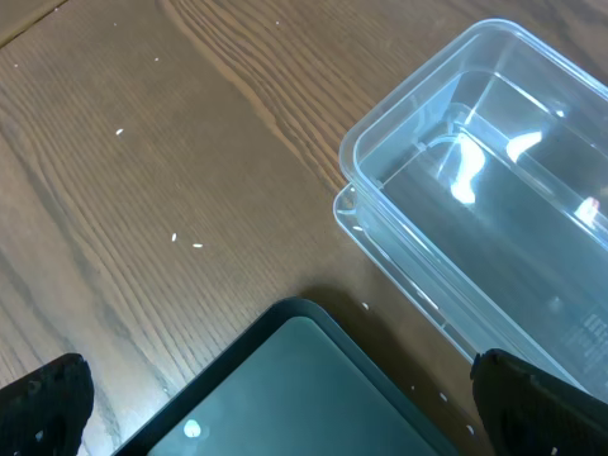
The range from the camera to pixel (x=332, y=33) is thirty-seven centimetres.
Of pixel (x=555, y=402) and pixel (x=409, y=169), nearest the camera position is pixel (x=555, y=402).
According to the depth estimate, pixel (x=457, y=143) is thirty-three centimetres from the camera.
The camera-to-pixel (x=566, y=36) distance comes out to thirty-six centimetres.
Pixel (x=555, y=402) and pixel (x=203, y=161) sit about thirty-two centimetres from each other.
